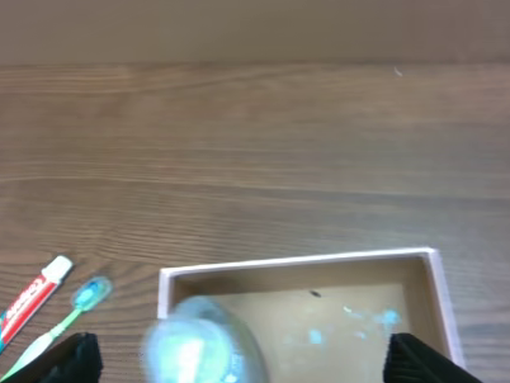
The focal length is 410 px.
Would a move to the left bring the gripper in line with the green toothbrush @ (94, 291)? Yep
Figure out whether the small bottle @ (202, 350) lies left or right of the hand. Left
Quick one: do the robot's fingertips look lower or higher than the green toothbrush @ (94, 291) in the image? Lower
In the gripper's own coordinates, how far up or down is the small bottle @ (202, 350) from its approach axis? Down 9.8 centimeters
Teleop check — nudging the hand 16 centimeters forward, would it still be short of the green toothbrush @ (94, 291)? Yep
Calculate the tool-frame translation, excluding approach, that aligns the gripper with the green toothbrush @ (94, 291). Left 13.7 centimeters and down 16.6 centimeters
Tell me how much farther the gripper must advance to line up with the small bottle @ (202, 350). 10.3 centimeters
